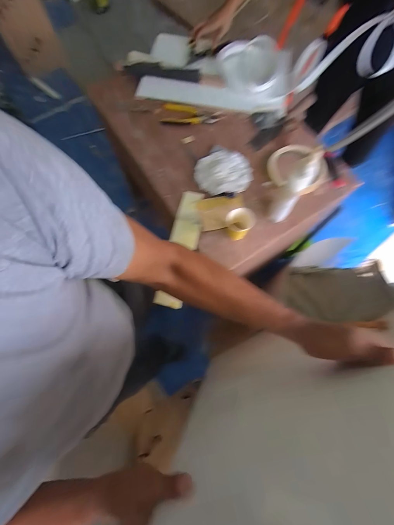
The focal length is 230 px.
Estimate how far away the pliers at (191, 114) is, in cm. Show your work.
Edges: (161, 111), (222, 117)
Actual size across the view ≈ 23.3 cm
Apparent size = √((222 − 161)² + (117 − 111)²) = 61 px
Depth = focal length × actual size / apparent size = 230 × 23.3 / 61 = 87.9 cm
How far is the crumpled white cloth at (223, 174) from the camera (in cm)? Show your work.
Edges: (193, 173), (252, 173)
Actual size across the view ≈ 20.2 cm
Apparent size = 252 − 193 = 59 px
Depth = focal length × actual size / apparent size = 230 × 20.2 / 59 = 78.7 cm
